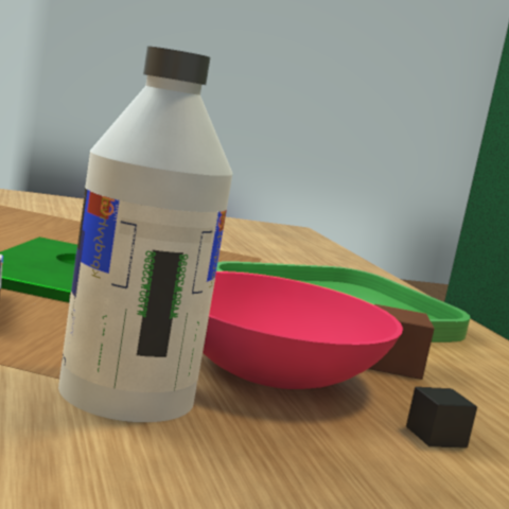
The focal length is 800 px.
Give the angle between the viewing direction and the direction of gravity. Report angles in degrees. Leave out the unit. 79
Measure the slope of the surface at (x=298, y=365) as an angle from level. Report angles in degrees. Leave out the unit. 57
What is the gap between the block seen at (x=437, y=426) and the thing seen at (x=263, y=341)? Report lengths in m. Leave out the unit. 0.026
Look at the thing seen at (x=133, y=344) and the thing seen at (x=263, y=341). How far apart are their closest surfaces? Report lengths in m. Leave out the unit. 0.004
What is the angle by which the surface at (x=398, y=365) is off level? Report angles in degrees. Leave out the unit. 90
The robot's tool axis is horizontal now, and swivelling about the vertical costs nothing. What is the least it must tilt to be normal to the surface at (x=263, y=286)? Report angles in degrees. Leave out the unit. 22
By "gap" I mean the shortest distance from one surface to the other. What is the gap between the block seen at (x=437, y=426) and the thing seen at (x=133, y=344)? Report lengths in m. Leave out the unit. 0.114
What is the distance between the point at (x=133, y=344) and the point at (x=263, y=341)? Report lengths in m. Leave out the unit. 0.076
